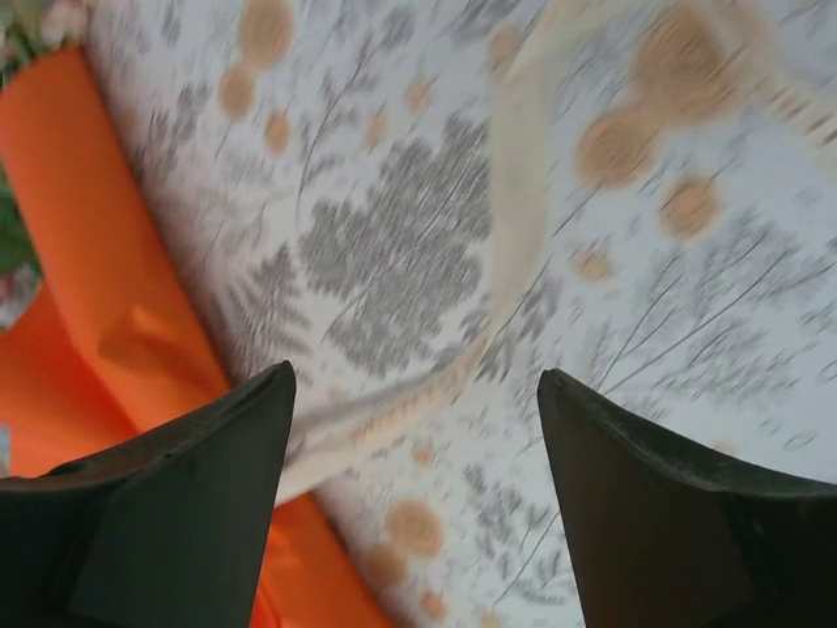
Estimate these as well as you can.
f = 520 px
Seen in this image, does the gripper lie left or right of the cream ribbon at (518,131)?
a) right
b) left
b
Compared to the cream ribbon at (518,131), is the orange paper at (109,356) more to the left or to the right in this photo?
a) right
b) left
b
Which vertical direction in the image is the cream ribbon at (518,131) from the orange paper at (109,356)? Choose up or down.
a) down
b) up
b
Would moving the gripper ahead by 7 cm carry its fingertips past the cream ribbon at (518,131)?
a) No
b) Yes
a
